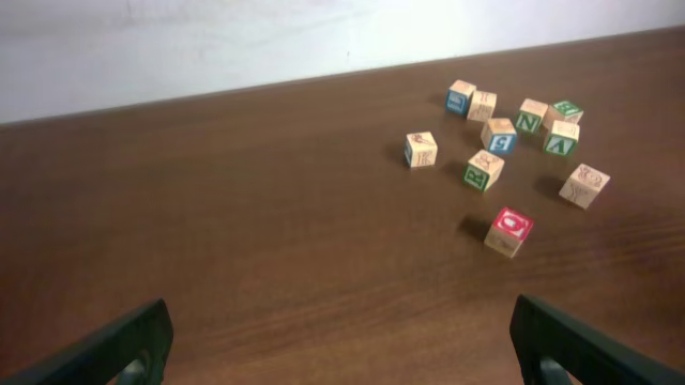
> is pixel (137, 158) closer than 20 cm to the camera
Write 1 for yes and 0 for no.
0
> What's the range from the camera to pixel (119, 52) (cm)?
approx. 48.8 cm
> how far away is pixel (132, 221) from the camera in this shot
Measure in cm.
approx. 38.8 cm
> please estimate depth for pixel (374, 306)
Measure in cm.
approx. 31.1 cm
